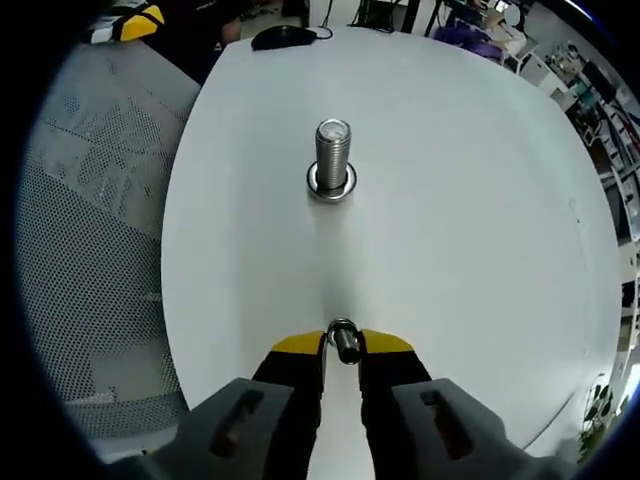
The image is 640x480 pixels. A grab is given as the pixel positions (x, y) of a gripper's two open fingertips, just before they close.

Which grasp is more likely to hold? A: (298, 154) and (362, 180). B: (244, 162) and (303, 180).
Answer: A

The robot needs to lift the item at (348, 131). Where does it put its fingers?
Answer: [[298, 178], [362, 146]]

